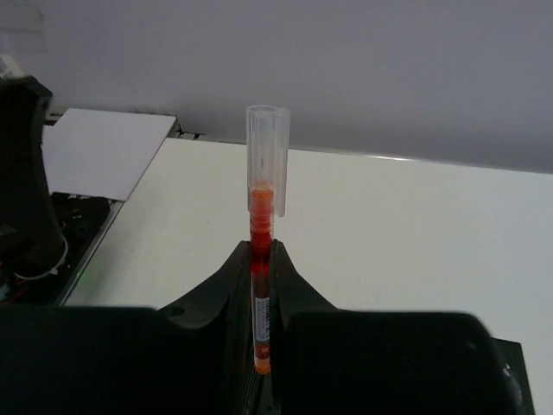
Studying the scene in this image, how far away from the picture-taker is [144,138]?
1.866ft

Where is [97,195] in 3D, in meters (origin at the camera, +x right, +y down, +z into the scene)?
(-0.265, -0.025, 0.497)

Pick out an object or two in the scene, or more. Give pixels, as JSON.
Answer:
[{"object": "clear cap", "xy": [263, 164]}]

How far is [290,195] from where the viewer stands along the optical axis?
0.479m

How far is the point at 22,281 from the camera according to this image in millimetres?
403

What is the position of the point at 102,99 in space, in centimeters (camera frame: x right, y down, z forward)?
(-31.7, -20.5, 60.9)

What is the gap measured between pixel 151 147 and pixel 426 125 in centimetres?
43.4

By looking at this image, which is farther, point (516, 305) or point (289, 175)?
point (289, 175)

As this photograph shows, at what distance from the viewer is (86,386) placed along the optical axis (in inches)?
1.16

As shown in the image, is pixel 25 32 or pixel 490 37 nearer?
pixel 490 37

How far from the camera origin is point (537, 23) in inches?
14.66

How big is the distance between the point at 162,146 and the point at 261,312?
0.479 meters

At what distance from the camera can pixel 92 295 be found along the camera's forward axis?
0.404 m

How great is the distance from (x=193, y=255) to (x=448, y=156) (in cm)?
42.0

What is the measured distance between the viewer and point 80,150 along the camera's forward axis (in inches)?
22.12

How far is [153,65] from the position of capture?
0.527m

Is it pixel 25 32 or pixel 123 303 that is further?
pixel 25 32

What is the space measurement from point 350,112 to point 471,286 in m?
0.293
